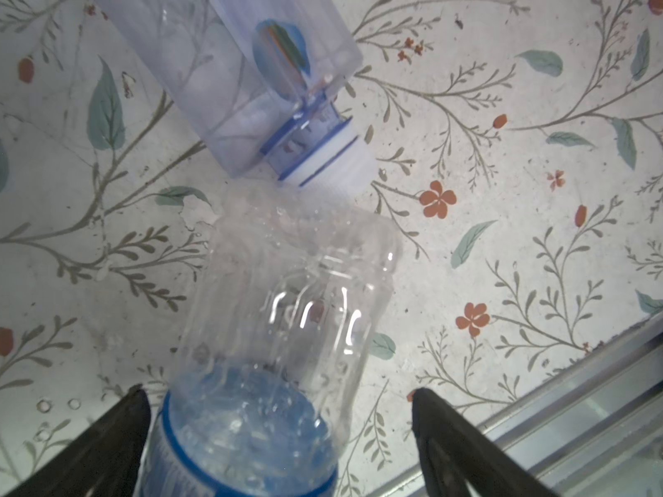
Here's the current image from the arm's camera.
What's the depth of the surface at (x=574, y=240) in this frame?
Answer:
0.177 m
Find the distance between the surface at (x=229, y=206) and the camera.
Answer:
0.118 m
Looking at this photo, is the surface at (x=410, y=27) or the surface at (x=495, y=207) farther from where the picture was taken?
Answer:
the surface at (x=495, y=207)
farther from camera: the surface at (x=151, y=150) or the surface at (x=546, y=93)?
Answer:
the surface at (x=546, y=93)
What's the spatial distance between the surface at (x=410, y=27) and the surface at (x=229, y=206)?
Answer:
0.114 m
